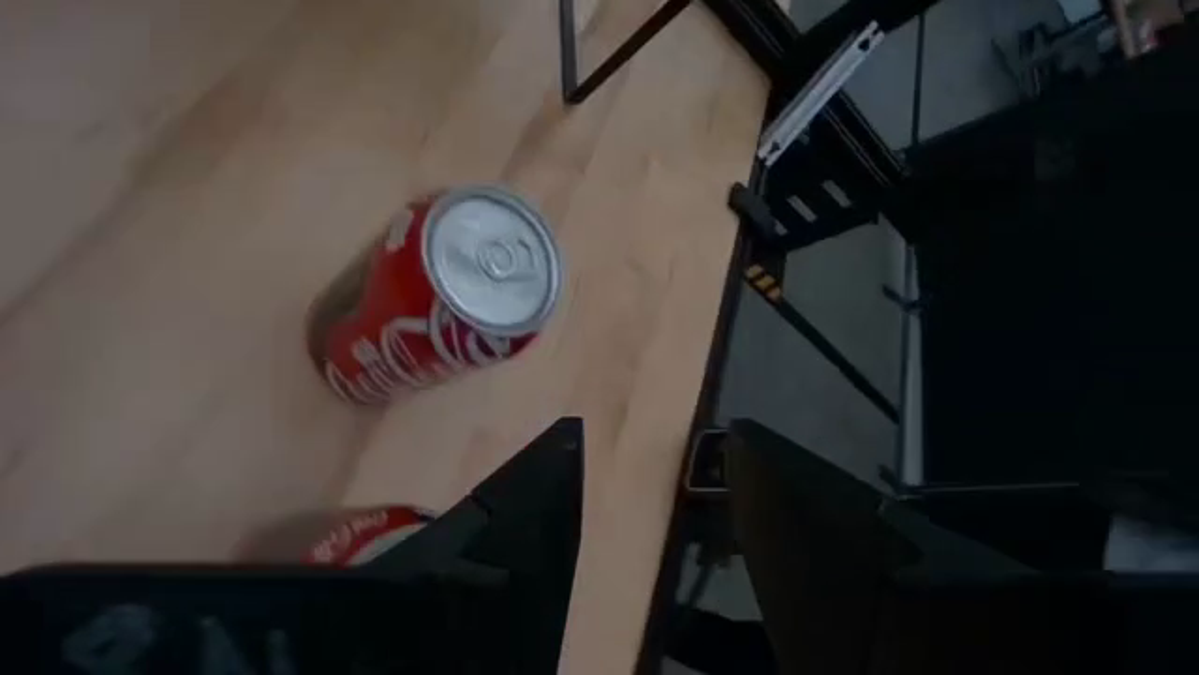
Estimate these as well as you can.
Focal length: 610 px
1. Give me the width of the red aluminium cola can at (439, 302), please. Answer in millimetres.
About 56 mm
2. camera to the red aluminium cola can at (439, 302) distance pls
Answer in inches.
About 7.6 in
